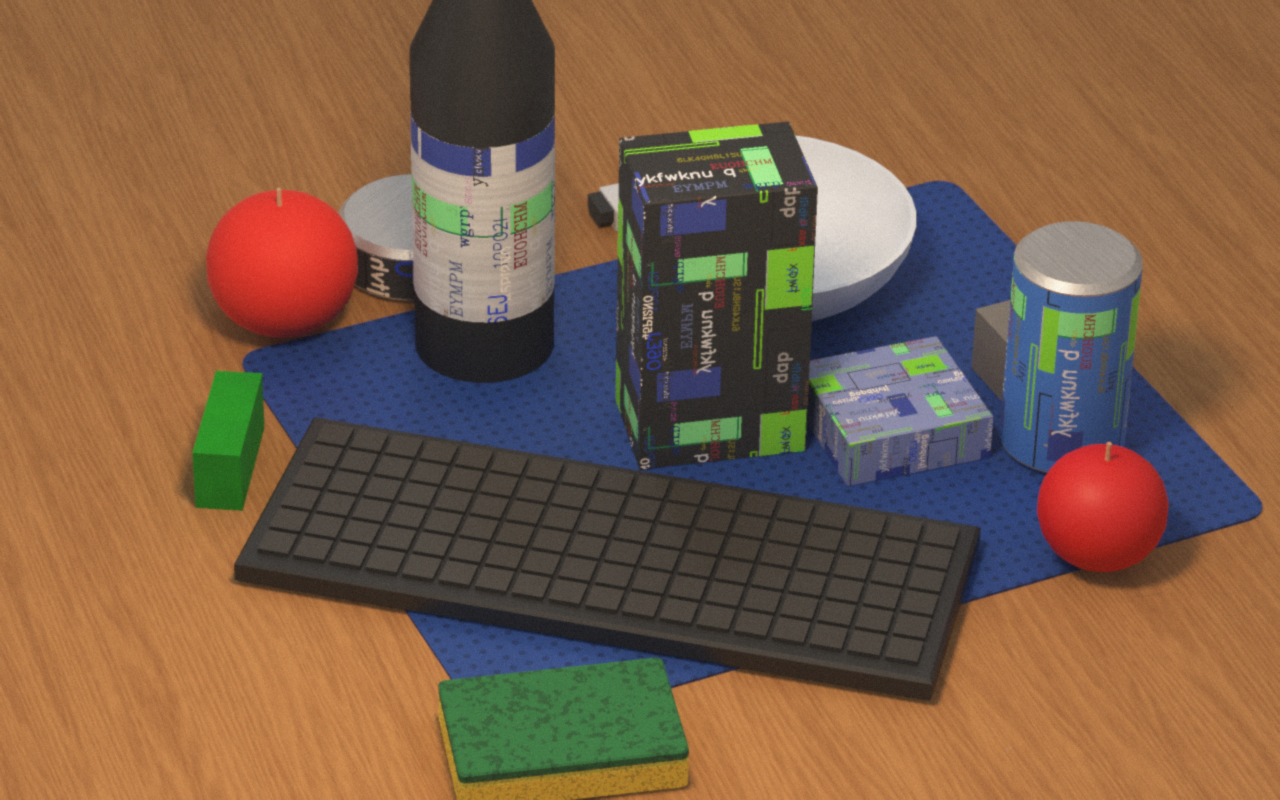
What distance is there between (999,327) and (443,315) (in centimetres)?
29.7

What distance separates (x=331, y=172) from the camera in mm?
2436

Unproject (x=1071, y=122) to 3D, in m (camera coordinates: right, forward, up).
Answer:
(0.256, 2.492, 0.165)

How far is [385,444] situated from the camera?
219.6 centimetres

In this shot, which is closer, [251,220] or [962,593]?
[962,593]

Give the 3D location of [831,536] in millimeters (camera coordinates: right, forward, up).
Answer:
(97, 2133, -69)

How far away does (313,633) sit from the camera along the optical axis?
209.3cm

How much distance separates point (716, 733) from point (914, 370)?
0.939ft

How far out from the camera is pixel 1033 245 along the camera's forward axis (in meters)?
2.162

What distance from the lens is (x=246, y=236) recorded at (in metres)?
2.253

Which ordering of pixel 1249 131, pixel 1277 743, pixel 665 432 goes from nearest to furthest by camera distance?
pixel 1277 743
pixel 665 432
pixel 1249 131

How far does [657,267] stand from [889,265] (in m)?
0.198

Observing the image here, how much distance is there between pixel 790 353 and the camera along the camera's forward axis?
217.9 cm

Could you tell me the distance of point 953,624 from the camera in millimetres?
2096

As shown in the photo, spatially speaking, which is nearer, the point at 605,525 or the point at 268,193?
the point at 605,525

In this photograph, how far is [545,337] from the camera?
2273 millimetres

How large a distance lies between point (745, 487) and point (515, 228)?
183mm

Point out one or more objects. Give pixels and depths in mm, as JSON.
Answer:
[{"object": "can", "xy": [1069, 342], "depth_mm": 2151}, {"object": "box", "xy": [896, 411], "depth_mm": 2202}]
